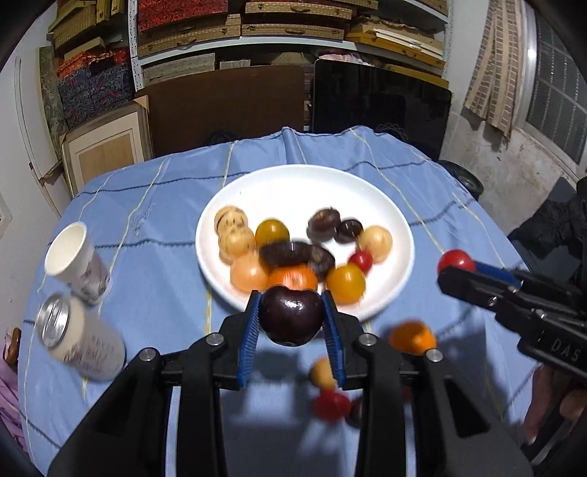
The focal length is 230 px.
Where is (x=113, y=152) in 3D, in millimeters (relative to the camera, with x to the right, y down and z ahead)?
(-942, -479, 858)

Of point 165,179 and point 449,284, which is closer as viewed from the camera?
point 449,284

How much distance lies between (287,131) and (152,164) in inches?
12.78

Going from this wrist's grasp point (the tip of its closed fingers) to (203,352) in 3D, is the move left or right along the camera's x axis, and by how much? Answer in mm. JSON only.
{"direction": "left", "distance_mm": 31}

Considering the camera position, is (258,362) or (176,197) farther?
(176,197)

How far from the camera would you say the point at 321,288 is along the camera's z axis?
0.751 ft

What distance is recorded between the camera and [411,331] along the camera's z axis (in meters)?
0.163

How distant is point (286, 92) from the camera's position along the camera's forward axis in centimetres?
98.6

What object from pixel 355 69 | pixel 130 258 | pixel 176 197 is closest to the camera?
pixel 130 258

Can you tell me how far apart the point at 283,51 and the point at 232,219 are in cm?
119.9

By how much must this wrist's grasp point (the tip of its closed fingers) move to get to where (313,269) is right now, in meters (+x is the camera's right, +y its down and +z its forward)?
(0.023, -0.008, 0.087)

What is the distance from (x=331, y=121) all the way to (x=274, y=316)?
47.47 inches

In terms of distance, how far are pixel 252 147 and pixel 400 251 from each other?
371 millimetres

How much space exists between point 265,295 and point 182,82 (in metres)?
1.208

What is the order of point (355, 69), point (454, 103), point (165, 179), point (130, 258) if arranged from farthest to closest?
point (454, 103) → point (355, 69) → point (165, 179) → point (130, 258)

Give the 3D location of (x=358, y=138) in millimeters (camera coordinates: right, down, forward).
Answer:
(162, -244, 476)

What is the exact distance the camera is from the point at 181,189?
0.358 metres

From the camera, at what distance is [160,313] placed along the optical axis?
0.205 m

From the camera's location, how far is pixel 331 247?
0.270 metres

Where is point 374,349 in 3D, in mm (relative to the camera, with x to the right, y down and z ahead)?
(30, 39, 71)

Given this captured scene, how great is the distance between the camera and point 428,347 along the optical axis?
0.154 metres

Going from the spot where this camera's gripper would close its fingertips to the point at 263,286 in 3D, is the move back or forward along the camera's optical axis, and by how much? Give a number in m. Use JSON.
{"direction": "forward", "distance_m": 0.075}

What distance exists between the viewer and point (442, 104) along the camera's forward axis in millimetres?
1026

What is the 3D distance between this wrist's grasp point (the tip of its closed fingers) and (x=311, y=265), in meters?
0.093

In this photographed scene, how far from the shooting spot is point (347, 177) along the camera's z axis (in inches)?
12.95

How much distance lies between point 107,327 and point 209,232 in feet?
0.530

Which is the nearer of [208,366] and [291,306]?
[208,366]
